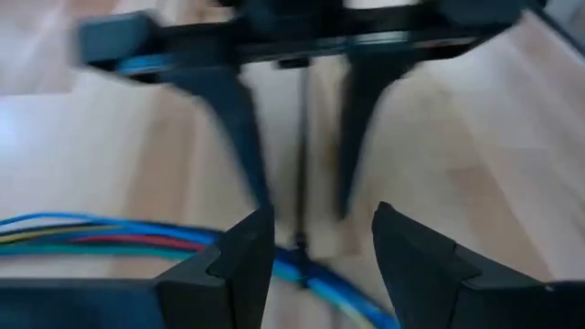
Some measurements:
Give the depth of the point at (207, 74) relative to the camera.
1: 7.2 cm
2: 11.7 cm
2: 11.7 cm
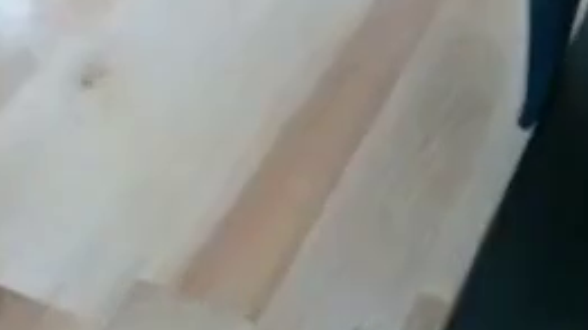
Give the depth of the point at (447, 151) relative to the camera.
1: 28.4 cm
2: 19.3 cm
1: 28.4 cm
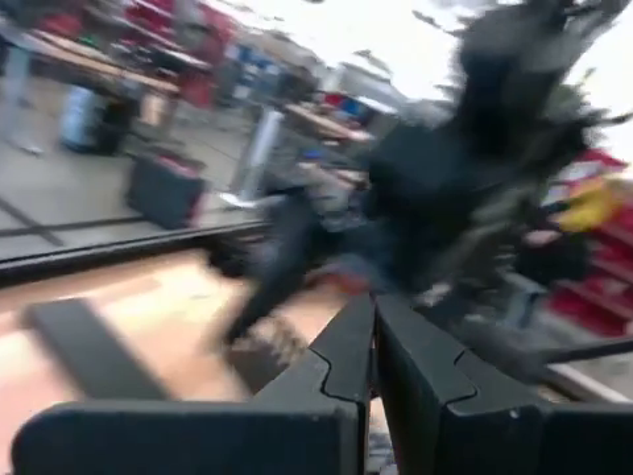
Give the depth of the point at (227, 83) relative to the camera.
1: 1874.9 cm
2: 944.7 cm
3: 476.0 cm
3: 476.0 cm
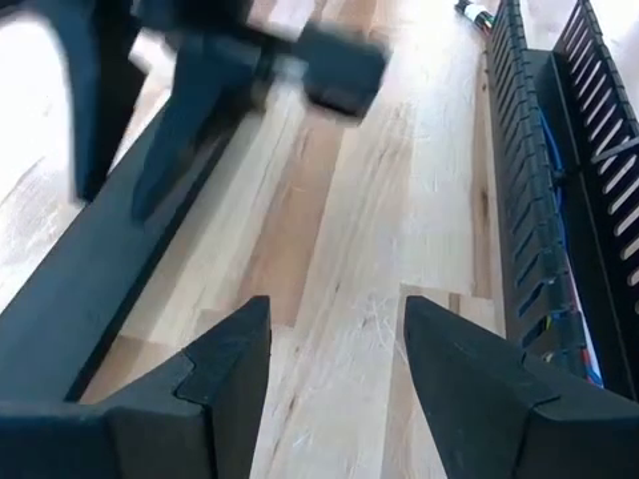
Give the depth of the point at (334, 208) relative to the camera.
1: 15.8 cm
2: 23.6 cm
2: 23.6 cm
